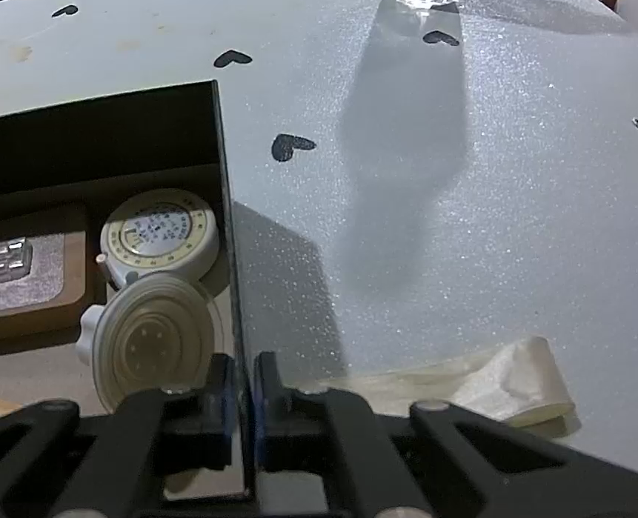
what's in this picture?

A black gripper reaches over the wall of a dark open box holding a few small items, on a shiny pale tabletop with dark heart shapes.

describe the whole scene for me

A dark-walled open box sits at the left on a glossy pale grey surface scattered with dark heart shapes, and it holds a round white dial-like item, a round translucent item and a brown-framed piece. Black gripper fingers come in from the bottom, on either side of the box's right wall. To the right, a strip of cream-colored material with a curled end lies on the surface.

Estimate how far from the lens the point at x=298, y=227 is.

25.7 cm

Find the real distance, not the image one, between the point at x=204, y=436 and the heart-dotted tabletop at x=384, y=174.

21.9 cm

